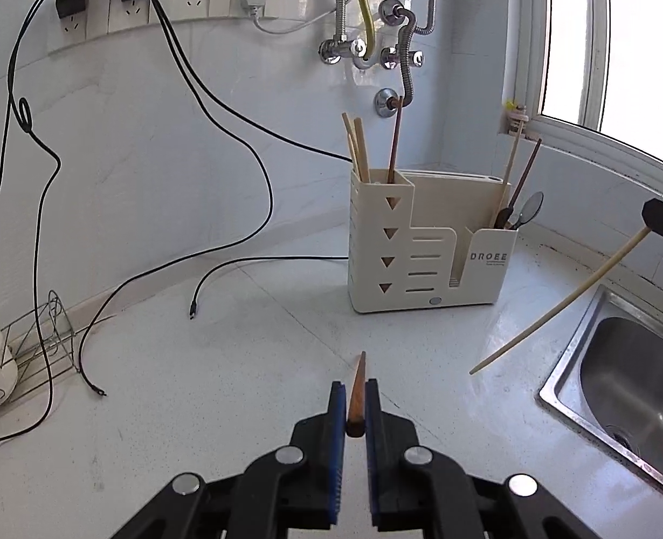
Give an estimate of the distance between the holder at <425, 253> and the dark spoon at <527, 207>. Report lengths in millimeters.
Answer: 153 mm.
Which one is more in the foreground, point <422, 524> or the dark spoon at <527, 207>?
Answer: Point <422, 524>.
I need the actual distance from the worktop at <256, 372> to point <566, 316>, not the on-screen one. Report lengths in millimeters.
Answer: 445 mm.
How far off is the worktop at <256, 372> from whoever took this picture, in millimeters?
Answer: 337 mm.
